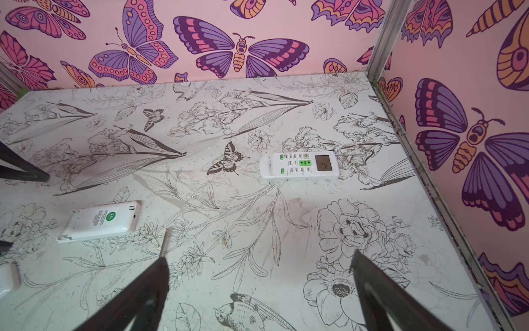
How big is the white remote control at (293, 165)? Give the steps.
Physical size ≈ 14.7 cm
Edge pixels: (259, 166), (337, 164)
Size in the image = √((337 - 259)² + (166 - 164)²) = 78 px
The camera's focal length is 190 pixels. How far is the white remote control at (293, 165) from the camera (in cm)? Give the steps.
Distance = focal length × physical size / size in the image = 190 × 14.7 / 78 = 35.8 cm
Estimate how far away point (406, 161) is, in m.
0.358
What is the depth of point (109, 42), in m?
0.551
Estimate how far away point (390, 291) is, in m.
0.069
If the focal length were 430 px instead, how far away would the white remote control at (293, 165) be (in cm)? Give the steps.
Distance = focal length × physical size / size in the image = 430 × 14.7 / 78 = 81.0 cm
